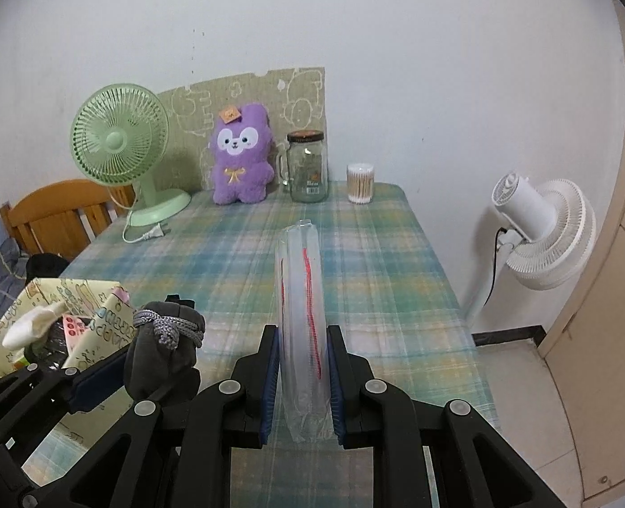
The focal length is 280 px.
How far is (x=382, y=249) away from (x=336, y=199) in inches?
7.78

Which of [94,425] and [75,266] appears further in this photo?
[75,266]

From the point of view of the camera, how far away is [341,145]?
0.604m

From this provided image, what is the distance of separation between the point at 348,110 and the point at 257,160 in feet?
0.765

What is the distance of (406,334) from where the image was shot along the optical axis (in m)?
0.279

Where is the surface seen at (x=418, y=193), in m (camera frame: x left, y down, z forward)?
(-0.271, -0.156, 0.657)

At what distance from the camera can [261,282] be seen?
0.362 m

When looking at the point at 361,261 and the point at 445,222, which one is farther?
the point at 445,222

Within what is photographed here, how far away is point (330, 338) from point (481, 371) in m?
0.221

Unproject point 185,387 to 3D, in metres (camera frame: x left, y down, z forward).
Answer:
(0.060, 0.063, 0.110)

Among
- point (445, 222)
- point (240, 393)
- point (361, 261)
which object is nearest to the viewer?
point (240, 393)

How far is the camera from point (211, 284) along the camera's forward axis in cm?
36.2

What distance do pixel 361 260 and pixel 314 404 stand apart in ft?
0.988

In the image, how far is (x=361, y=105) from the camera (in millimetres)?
549

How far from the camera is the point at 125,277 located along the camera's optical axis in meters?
0.384

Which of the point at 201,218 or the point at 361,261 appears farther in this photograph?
the point at 201,218

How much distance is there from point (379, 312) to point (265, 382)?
9.74 inches

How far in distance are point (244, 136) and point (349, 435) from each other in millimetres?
572

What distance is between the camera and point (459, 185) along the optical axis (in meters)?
0.634

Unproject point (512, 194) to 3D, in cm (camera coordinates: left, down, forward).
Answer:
(-41.7, -12.6, 45.4)

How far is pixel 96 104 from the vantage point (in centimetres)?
34.2

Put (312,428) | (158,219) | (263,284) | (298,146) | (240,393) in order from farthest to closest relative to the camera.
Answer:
(158,219), (298,146), (263,284), (312,428), (240,393)

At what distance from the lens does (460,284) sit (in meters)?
0.816
